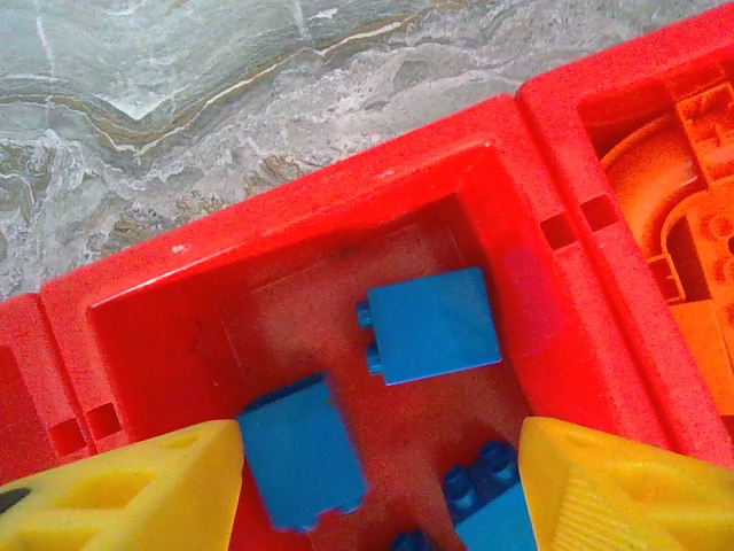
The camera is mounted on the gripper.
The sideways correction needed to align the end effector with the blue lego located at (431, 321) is 1.7 centimetres to the right.
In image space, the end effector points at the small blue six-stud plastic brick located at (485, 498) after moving down.
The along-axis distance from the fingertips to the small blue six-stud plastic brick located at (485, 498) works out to 3.1 centimetres.
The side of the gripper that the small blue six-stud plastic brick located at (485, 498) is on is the right.
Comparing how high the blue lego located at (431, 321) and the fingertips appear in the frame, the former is higher.
